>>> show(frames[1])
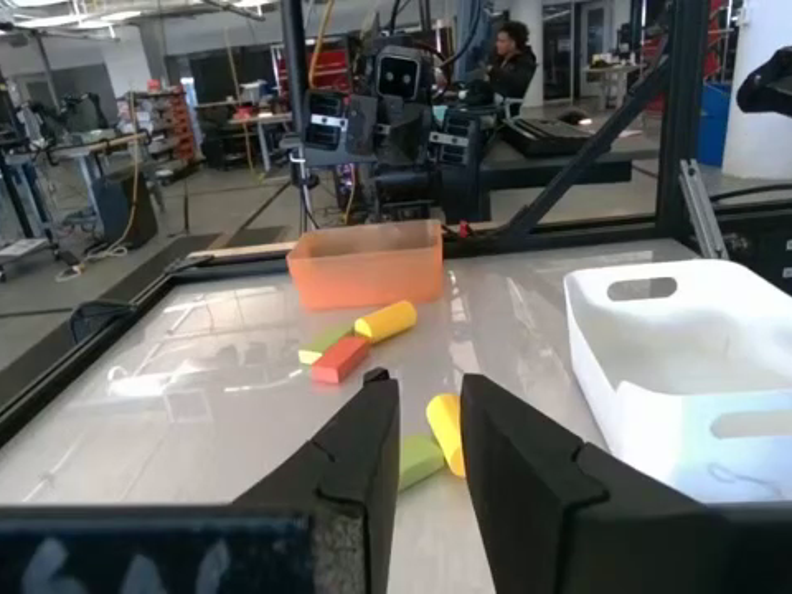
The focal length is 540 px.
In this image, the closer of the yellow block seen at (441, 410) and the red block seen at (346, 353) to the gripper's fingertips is the yellow block.
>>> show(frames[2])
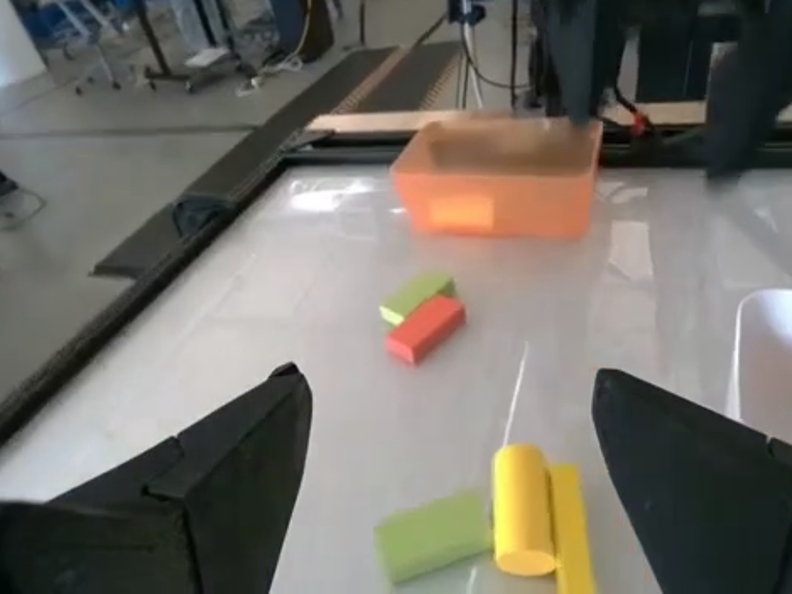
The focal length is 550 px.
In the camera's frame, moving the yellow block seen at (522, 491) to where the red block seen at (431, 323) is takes 4.1 cm to the left, 8.1 cm up and 13.5 cm forward.
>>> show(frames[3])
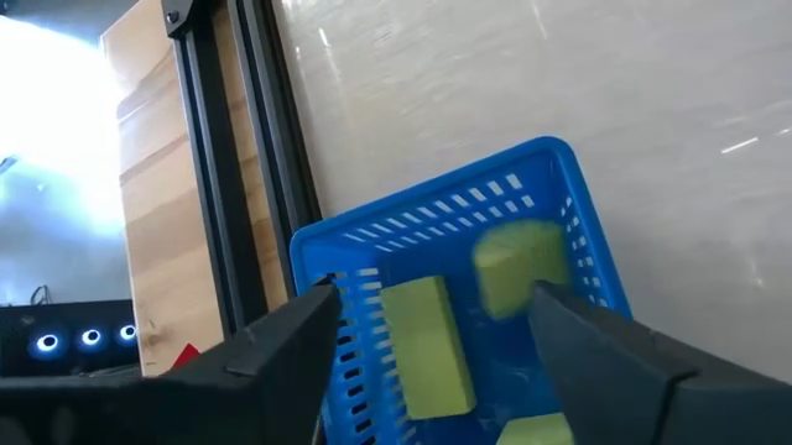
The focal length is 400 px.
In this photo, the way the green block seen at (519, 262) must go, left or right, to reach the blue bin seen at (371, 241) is left.
